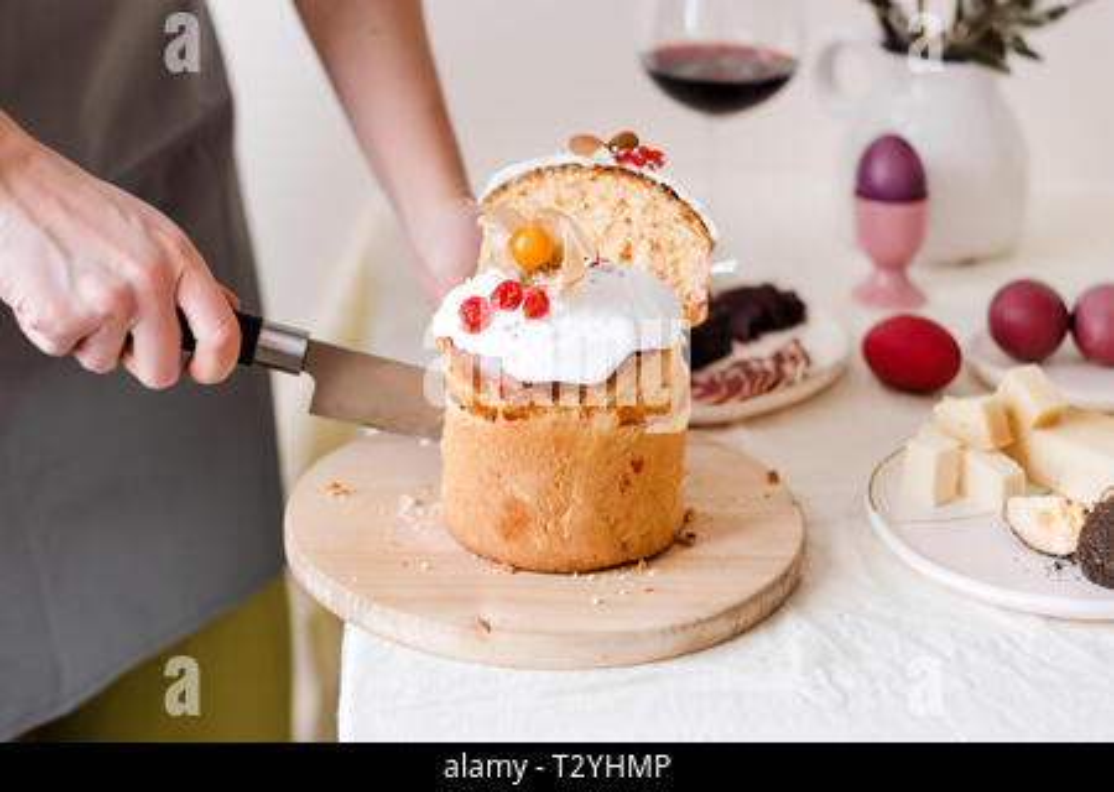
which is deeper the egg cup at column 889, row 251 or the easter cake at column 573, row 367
egg cup
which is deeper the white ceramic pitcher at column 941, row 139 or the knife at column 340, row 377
white ceramic pitcher
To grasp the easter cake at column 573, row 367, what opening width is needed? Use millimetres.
119
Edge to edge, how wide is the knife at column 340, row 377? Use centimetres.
3.7
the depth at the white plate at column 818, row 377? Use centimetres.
121.7
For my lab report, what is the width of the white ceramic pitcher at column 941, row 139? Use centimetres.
17.7
